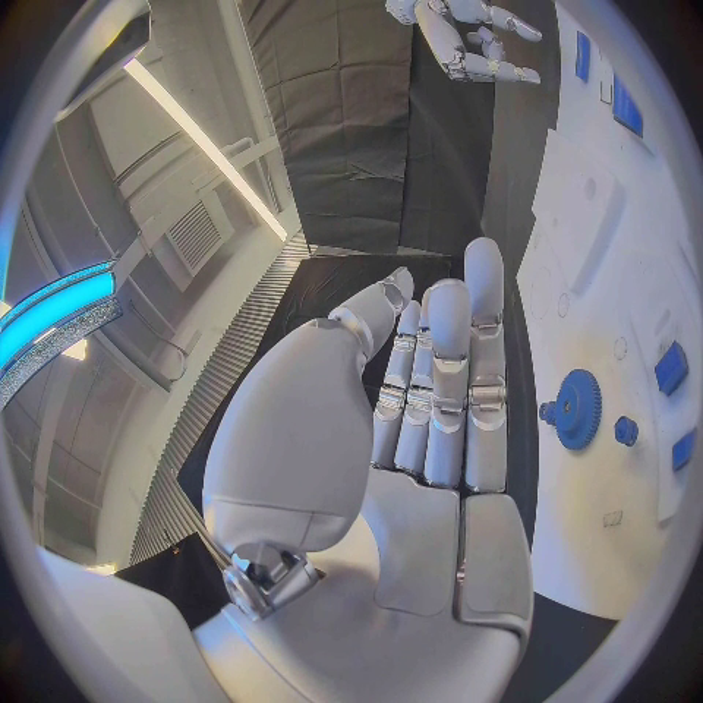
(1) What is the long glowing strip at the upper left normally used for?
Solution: Lighting up the room
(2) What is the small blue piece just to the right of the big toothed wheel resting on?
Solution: It is resting on the white table surface, next to the blue gear.
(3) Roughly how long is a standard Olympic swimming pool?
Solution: A standard Olympic swimming pool is 50 metres long.
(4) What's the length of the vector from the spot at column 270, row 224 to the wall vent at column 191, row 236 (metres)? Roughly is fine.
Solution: I'd say 0.9 metres.
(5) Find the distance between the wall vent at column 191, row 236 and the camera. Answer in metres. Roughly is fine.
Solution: About 1.6 metres from the camera.
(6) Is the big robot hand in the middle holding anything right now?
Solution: Nothing, it's empty
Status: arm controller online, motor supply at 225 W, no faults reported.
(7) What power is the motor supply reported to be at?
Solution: The motor supply is reported to be at 225 W.
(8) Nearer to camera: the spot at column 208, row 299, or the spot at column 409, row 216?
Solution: I'd say the spot at column 409, row 216.
